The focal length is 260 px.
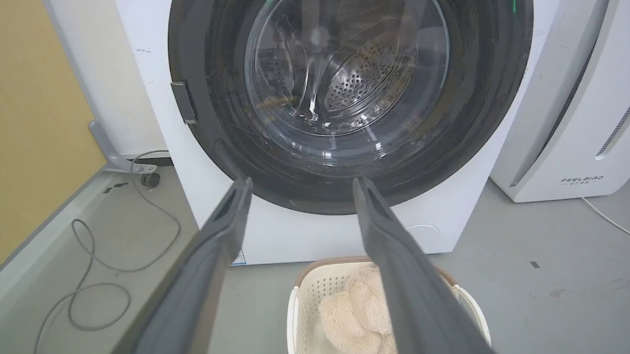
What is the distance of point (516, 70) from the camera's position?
13.75 inches

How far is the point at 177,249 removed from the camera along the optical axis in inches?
28.95

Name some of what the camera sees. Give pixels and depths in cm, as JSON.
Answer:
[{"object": "perforated steel drum", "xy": [362, 81], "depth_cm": 44.9}]

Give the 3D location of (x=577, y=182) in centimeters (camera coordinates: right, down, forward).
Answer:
(80.9, 1.8, 78.1)

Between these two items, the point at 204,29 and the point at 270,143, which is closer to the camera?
the point at 204,29

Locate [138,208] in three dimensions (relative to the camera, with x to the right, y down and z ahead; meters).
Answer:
(-0.619, 0.111, 0.881)

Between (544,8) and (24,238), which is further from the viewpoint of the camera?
(24,238)

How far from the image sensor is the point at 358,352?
43.9 cm

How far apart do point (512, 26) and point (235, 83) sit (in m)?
0.386

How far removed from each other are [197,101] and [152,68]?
0.264 ft

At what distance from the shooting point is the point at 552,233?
74.6 cm

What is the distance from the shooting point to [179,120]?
410mm

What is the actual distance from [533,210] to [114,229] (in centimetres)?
134.3

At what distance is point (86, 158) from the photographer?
87.2 cm

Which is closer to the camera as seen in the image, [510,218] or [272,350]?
[272,350]

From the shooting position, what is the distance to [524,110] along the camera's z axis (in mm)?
755

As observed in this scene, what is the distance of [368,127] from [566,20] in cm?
58.5

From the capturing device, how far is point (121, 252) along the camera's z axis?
0.733 metres
